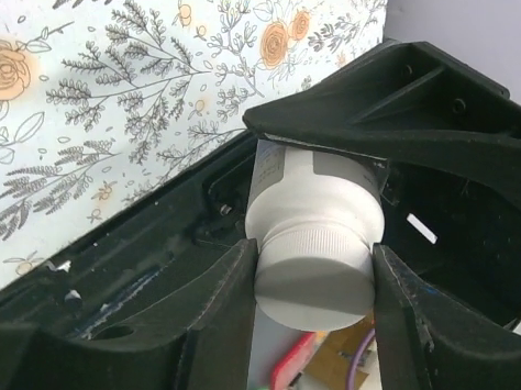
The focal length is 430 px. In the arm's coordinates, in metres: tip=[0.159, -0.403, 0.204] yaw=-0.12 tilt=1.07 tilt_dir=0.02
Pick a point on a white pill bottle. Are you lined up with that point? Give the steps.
White pill bottle: pixel (313, 219)
Spot straight below the gripper: (4, 116)
Offset right in the image ≈ -0.003 m
Offset up in the image ≈ 0.020 m, ignoring height (the point only appears below the landing spot because of the viewpoint)
Image right, in the arm's axes = (cos(yaw), sin(yaw)) = (cos(-0.12), sin(-0.12)) = (0.993, -0.120)
Image up, in the arm's axes = (-sin(yaw), cos(yaw)) = (0.120, 0.993)
Move = offset right · image right + offset up · image up = -0.003 · (0.993, -0.120) + 0.020 · (0.120, 0.993) = (-0.001, 0.020) m
Target = tip + move = (0.159, -0.403) + (-0.001, 0.020) = (0.158, -0.383) m
Length of the move = √((-0.001)² + 0.020²) = 0.02002 m
Lined up (within 0.02 m)? 0.02002 ≥ 0.02, so no
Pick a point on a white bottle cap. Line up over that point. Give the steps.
White bottle cap: pixel (313, 283)
Spot straight below the gripper: (4, 116)
Offset right in the image ≈ -0.017 m, ignoring height (the point only appears right of the landing spot because of the viewpoint)
Offset up in the image ≈ 0.009 m, ignoring height (the point only appears below the landing spot because of the viewpoint)
Image right, in the arm's axes = (cos(yaw), sin(yaw)) = (cos(-0.12), sin(-0.12)) = (0.993, -0.120)
Image up, in the arm's axes = (-sin(yaw), cos(yaw)) = (0.120, 0.993)
Move = offset right · image right + offset up · image up = -0.017 · (0.993, -0.120) + 0.009 · (0.120, 0.993) = (-0.016, 0.011) m
Target = tip + move = (0.159, -0.403) + (-0.016, 0.011) = (0.143, -0.392) m
Length of the move = √((-0.016)² + 0.011²) = 0.019 m
Already lined up (within 0.02 m)? 0.019 < 0.02, so yes
